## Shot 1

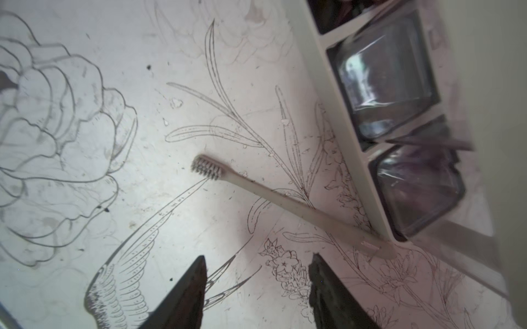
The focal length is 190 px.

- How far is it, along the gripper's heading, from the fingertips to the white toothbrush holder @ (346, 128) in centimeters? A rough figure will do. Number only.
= 6
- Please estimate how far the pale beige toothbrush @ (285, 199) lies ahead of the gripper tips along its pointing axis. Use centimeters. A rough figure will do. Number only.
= 5
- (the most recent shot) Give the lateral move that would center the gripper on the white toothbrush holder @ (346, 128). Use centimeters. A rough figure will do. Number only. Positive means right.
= 6
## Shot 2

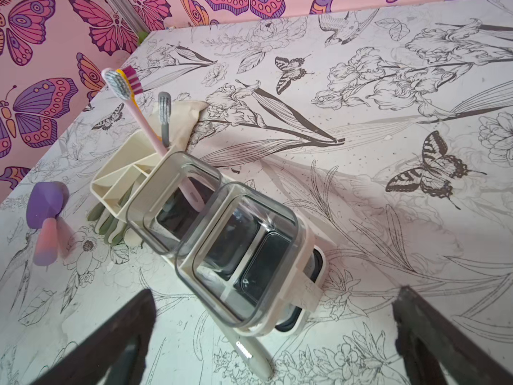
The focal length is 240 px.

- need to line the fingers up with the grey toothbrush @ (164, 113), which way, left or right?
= left
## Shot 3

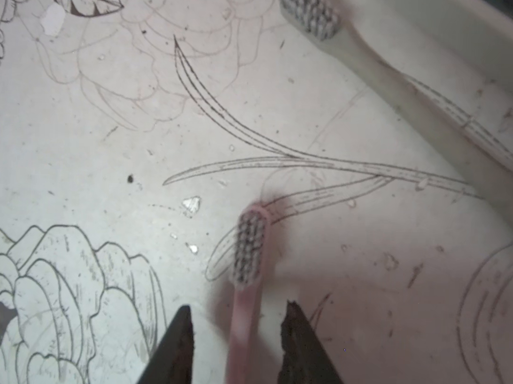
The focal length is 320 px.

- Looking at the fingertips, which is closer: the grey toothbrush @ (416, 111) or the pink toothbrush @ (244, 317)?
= pink toothbrush
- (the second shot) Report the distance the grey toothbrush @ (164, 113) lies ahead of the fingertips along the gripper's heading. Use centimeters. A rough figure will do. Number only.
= 14
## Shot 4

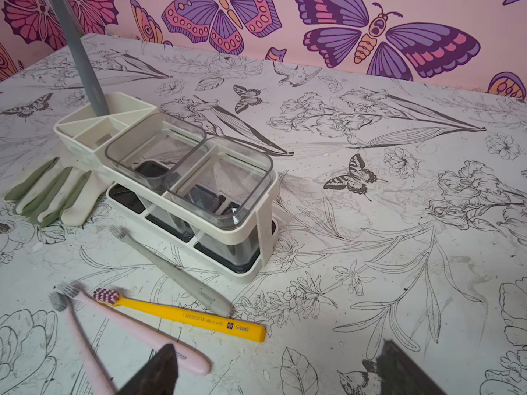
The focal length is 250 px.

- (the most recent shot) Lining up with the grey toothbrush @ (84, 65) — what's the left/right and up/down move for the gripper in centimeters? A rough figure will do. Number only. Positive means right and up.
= -19, 10
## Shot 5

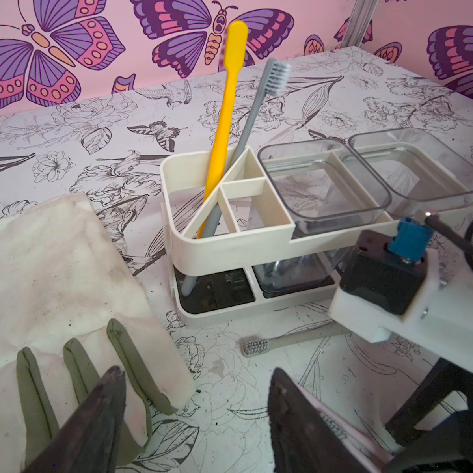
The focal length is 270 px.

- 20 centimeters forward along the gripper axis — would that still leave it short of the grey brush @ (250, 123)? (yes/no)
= no
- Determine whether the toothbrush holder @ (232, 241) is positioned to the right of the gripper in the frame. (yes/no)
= yes
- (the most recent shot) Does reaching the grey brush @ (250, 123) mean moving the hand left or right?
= right
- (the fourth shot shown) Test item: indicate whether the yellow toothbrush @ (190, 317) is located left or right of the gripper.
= left
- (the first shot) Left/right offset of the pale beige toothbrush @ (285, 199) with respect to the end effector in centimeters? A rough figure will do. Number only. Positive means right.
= 2
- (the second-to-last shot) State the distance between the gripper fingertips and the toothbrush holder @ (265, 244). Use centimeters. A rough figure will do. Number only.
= 17
